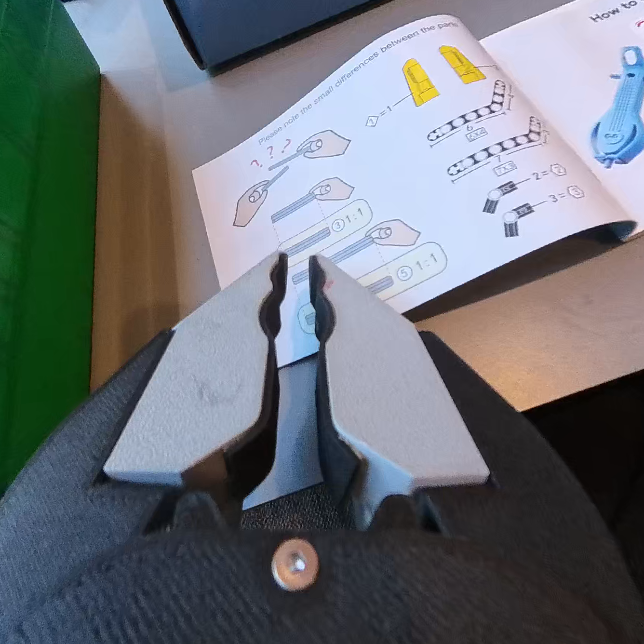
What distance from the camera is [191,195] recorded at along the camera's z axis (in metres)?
0.206

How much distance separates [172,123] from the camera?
226mm

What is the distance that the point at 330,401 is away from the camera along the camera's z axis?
0.258 ft

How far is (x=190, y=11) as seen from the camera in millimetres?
196

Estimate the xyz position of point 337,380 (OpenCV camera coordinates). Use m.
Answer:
(0.003, 0.012, 0.083)

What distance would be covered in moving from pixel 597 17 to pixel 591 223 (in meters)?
0.154

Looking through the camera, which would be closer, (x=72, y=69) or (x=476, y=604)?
(x=476, y=604)

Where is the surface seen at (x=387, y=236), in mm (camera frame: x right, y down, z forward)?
(27, -37, 164)

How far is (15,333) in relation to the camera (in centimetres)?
13.4

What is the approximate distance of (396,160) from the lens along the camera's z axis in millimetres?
162

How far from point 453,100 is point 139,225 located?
0.165m

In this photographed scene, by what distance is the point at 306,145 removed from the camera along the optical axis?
0.640 ft

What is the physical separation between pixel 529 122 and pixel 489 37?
0.323ft

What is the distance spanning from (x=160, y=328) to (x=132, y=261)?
0.044 meters

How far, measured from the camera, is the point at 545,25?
0.679 feet

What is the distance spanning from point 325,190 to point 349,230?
28 mm

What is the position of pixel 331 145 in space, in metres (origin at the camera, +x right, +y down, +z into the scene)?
(0.004, -0.088, 0.186)

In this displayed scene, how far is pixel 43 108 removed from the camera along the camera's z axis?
173 mm

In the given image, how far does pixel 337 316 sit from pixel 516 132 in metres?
0.111
